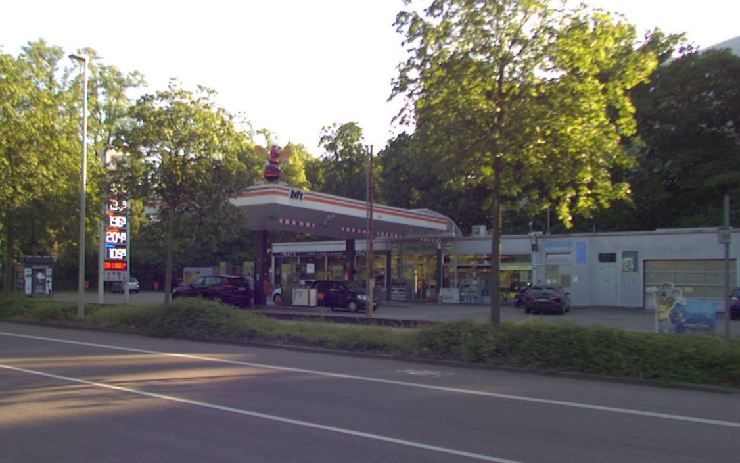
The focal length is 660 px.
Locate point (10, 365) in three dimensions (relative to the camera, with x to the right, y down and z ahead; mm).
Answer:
(-5934, 2157, 10007)

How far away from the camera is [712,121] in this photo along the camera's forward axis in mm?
57899

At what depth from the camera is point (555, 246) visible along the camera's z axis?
132 ft

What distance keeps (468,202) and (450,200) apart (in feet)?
4.78

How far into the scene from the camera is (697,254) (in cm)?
3672

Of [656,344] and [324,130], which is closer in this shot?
[656,344]

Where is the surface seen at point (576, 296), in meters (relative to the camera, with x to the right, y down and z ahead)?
(11.40, 3.64, 39.53)

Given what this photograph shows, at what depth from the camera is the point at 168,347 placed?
1466 cm

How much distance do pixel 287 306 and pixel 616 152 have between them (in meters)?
21.0

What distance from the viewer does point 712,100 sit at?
58902mm

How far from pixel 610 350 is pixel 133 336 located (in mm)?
12077

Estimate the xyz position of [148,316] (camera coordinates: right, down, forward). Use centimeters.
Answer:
(-628, 235, 1788)

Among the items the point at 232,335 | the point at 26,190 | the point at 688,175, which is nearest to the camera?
the point at 232,335

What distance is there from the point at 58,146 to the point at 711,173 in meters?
46.8

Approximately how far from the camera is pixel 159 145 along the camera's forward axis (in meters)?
18.1

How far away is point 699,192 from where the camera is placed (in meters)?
53.7

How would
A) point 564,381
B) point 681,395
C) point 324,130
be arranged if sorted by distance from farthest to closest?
point 324,130, point 564,381, point 681,395

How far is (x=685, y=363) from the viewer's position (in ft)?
36.5

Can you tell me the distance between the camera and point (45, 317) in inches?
802

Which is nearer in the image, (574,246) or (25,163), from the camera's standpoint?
(25,163)

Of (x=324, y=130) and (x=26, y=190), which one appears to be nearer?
(x=26, y=190)

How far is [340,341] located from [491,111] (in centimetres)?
559

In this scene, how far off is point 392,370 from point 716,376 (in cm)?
486
